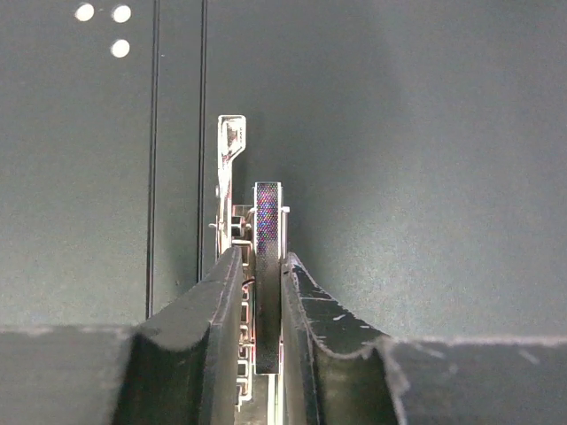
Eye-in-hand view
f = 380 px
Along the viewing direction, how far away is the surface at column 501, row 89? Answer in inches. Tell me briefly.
7 in, roughly.
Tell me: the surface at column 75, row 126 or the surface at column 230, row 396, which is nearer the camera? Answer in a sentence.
Pretty sure it's the surface at column 230, row 396.
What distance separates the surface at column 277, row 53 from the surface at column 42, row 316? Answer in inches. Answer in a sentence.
The distance is about 6 in.
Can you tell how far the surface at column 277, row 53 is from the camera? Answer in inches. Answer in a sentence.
The surface at column 277, row 53 sits about 6 in away.
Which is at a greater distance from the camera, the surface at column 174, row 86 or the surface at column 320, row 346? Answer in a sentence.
The more distant is the surface at column 174, row 86.
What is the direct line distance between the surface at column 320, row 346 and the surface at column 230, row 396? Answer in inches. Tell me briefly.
2 in
